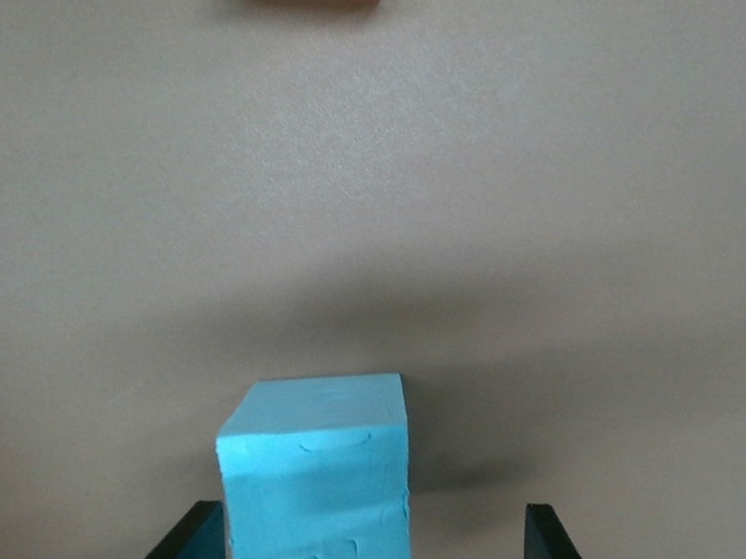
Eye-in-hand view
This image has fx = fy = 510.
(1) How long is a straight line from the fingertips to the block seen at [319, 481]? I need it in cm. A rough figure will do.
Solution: approx 2 centimetres
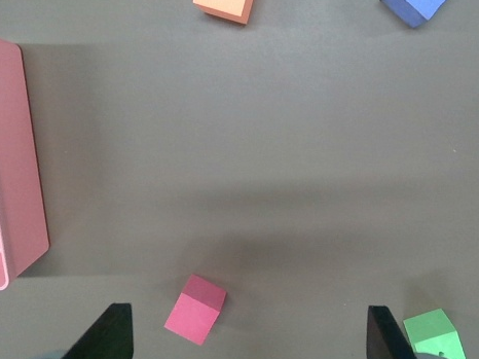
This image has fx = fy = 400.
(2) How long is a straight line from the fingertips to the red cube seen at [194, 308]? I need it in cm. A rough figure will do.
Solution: approx 41 centimetres
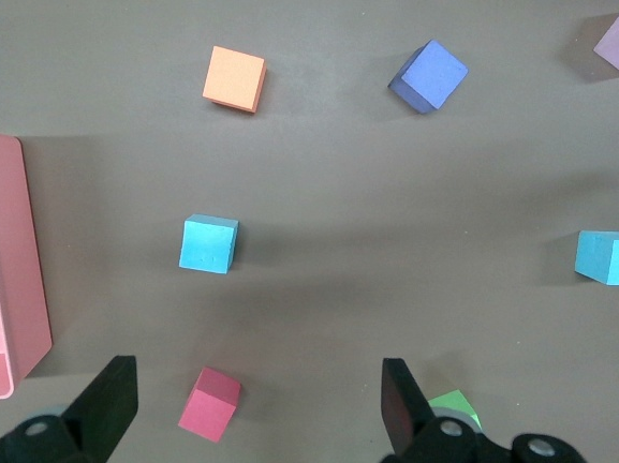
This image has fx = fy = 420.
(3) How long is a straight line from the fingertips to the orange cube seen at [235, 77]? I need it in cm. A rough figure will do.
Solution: approx 39 centimetres
